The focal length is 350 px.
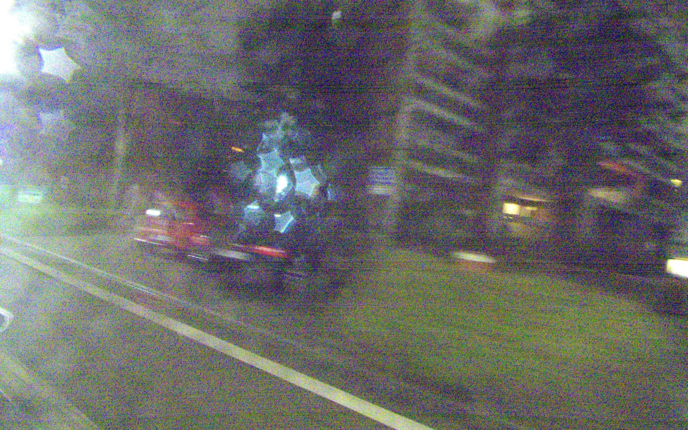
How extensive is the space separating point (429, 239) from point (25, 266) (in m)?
13.1

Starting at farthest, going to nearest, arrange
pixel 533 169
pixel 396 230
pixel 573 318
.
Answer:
pixel 533 169 → pixel 396 230 → pixel 573 318

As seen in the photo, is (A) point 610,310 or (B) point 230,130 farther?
(B) point 230,130

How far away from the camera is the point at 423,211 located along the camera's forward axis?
45.9 feet

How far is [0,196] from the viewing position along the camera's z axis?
18.2 metres

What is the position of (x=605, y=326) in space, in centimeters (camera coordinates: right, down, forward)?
(374, 142, 510)

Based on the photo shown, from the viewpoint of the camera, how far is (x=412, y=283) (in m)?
4.93

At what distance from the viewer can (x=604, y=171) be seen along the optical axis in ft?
49.2

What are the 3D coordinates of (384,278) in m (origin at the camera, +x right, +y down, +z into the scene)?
(0.54, 0.73, 4.96)

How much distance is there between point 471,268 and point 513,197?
641 inches

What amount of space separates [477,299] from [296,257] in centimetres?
304

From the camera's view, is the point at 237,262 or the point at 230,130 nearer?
the point at 237,262

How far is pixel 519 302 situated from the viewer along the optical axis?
181 inches

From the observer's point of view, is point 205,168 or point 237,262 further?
point 205,168

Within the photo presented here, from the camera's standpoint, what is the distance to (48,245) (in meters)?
9.52

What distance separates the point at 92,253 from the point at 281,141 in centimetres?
978

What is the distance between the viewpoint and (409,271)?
5208 millimetres

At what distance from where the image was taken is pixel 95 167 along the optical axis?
3527cm

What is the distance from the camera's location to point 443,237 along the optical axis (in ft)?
46.5

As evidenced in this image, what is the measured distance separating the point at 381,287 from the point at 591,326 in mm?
2584

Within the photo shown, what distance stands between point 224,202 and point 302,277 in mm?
11836

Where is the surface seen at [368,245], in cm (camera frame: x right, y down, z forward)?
(82, 72, 1293)

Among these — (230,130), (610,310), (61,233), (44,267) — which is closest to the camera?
(610,310)
